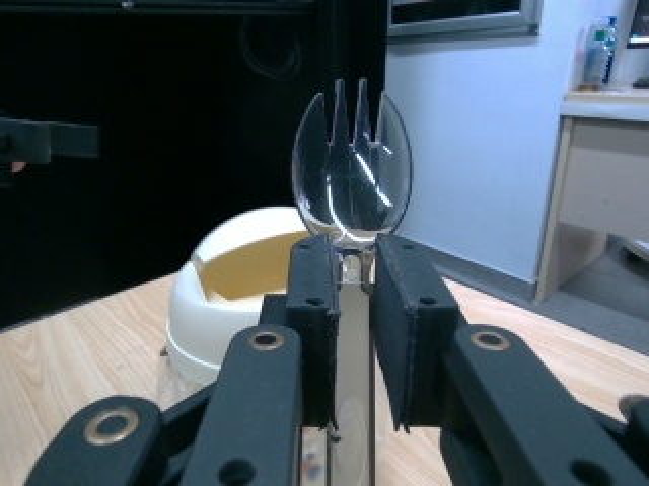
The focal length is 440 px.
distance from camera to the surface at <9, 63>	1.09 m
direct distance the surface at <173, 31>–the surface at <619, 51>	1.49 m
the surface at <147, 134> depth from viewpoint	1.36 m
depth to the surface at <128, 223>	1.41 m
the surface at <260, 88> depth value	1.59 m
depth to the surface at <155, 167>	1.41 m
